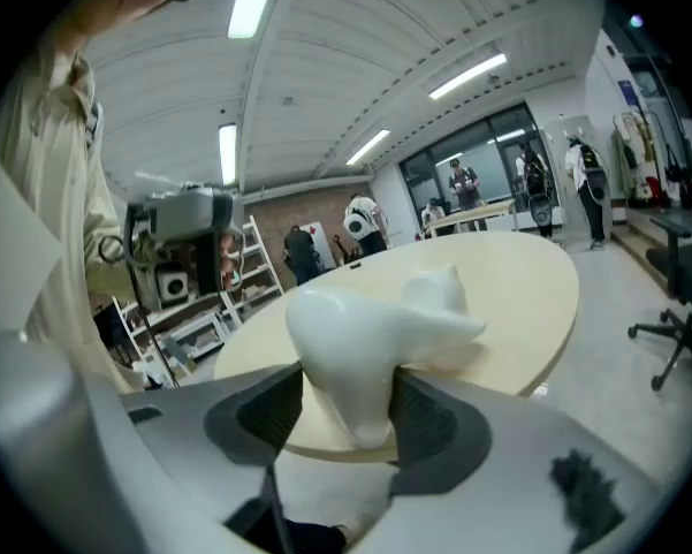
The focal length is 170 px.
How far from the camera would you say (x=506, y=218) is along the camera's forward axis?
2.696m

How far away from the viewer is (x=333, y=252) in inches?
166.71

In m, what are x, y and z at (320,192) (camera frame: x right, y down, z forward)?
(-0.653, -2.157, 4.188)

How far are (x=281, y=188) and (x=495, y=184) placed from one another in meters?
4.621

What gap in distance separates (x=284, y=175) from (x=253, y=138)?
1.484 meters

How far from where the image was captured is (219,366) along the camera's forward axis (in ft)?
1.073

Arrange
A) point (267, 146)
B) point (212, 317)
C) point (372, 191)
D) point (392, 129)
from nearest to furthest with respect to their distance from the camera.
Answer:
point (212, 317) → point (267, 146) → point (392, 129) → point (372, 191)

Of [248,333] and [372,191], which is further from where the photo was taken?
[372,191]

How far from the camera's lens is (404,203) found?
4369 millimetres

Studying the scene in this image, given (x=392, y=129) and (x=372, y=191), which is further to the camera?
(x=372, y=191)

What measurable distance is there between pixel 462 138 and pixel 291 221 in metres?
4.337

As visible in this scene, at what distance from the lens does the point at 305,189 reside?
386.4cm

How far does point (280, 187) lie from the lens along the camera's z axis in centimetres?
337.3

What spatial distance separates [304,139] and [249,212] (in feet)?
6.226

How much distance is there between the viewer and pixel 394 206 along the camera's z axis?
4.631 m

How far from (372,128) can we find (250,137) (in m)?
2.242

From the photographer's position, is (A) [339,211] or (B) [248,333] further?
(A) [339,211]

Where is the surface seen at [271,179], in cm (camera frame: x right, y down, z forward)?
(-164.0, -214.5, 336.0)

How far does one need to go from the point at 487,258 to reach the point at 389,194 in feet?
16.133

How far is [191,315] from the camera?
2.535 metres

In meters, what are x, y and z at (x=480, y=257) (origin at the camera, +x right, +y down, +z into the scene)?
(0.319, -0.048, 0.348)

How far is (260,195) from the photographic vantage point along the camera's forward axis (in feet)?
10.525

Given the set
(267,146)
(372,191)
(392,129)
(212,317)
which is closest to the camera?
(212,317)
